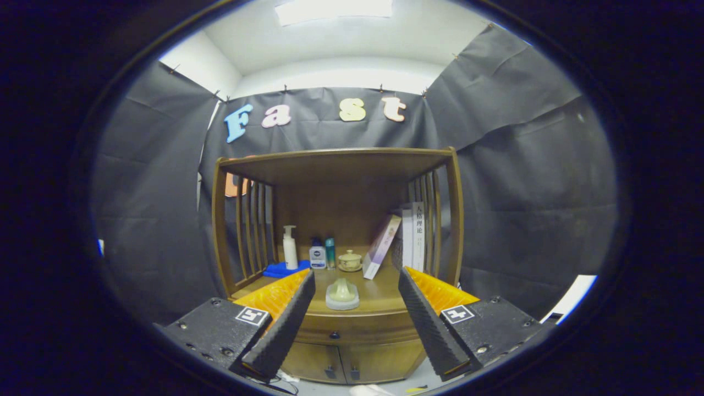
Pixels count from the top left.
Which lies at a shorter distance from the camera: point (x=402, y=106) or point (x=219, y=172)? point (x=219, y=172)
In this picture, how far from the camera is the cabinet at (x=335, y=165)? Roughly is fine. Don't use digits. forty-one centimetres
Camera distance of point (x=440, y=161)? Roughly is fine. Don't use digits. thirty-seven centimetres
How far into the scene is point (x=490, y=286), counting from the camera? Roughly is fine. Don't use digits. sixty centimetres
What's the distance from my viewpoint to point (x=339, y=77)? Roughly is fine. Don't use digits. one hundred ten centimetres
